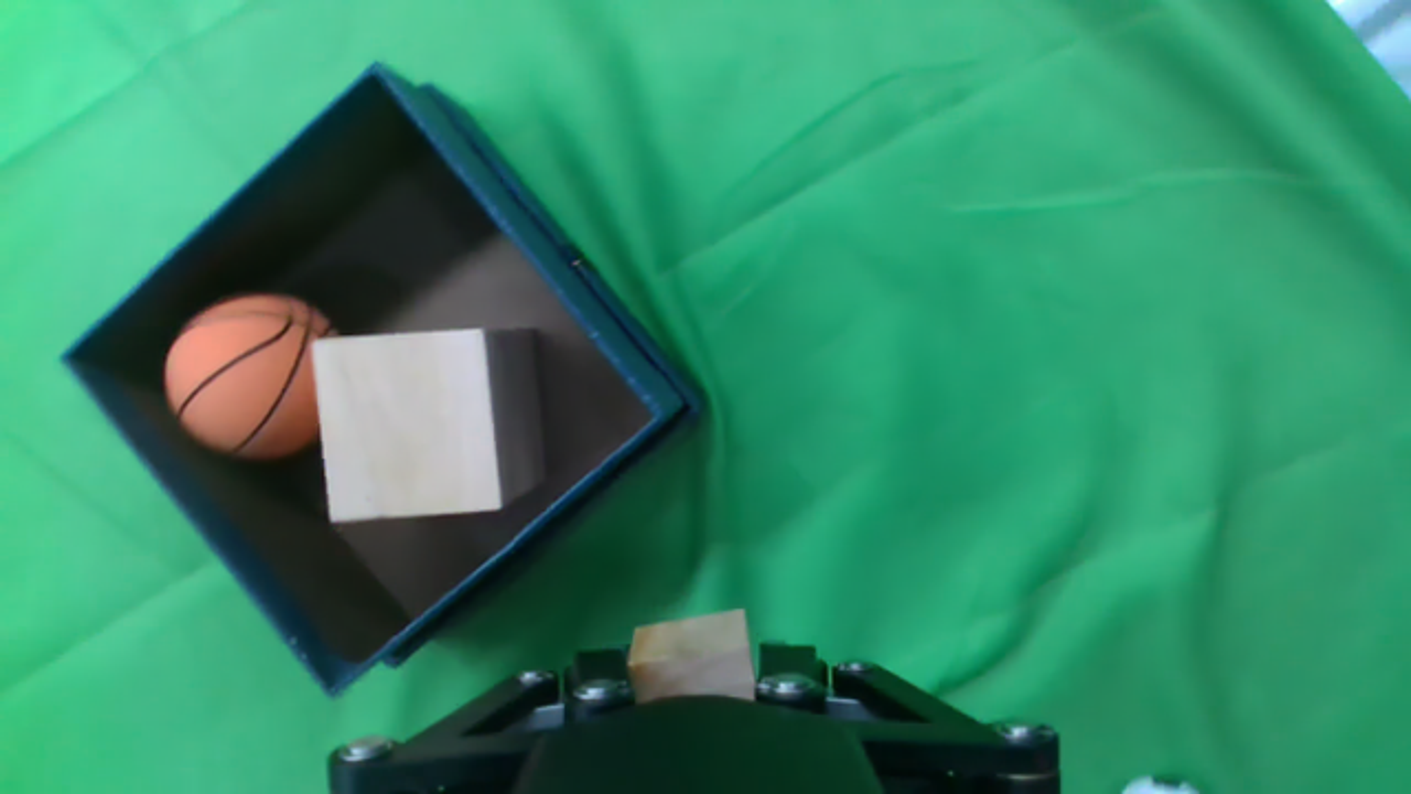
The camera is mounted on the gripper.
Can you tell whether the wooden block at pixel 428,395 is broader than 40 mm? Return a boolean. True
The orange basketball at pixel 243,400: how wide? 5 cm.
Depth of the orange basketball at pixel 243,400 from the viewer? 34 cm.
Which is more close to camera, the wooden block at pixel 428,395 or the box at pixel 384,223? The wooden block.
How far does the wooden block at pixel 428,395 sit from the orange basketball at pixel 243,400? 7 cm.
